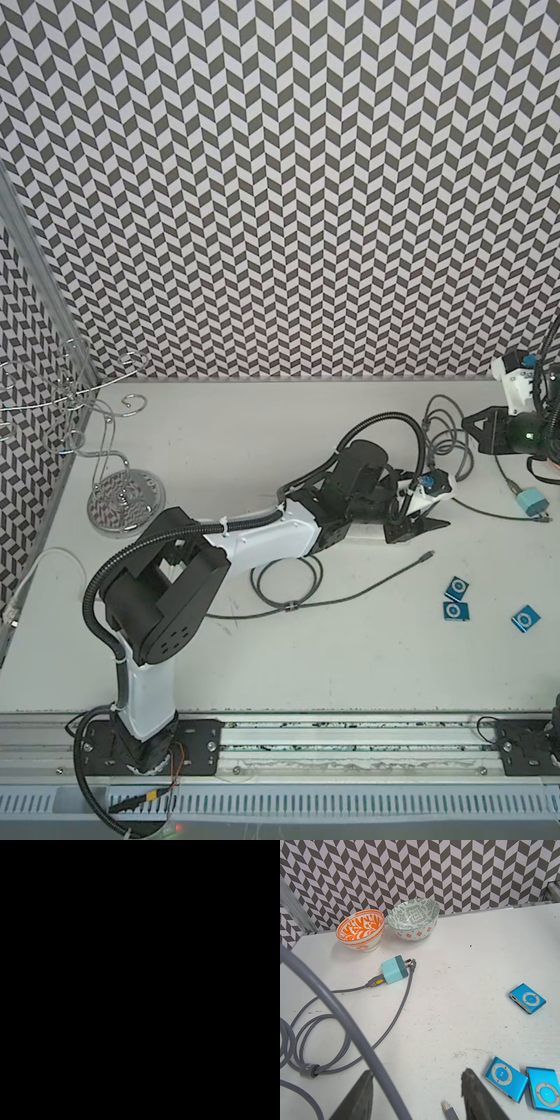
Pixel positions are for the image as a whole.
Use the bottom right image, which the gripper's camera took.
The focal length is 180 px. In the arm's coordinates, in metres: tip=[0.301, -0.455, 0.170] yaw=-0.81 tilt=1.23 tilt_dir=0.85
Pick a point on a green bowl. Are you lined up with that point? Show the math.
Green bowl: at (412, 919)
Spot straight below the gripper: (443, 1115)
Error right in the image ≈ -0.022 m
Error up in the image ≈ 0.357 m
Image right, in the arm's axes = (cos(yaw), sin(yaw)) = (cos(-0.81), sin(-0.81)) = (0.689, -0.724)
Image up, in the arm's axes = (-sin(yaw), cos(yaw)) = (0.724, 0.689)
Move = error right × image right + error up × image up = -0.022 × (0.689, -0.724) + 0.357 × (0.724, 0.689) = (0.243, 0.262) m
New position = tip + move = (0.301, -0.455) + (0.243, 0.262) = (0.544, -0.193) m
Length of the move = √(0.243² + 0.262²) = 0.357 m
Lined up (within 0.02 m)? 0.357 ≥ 0.02, so no
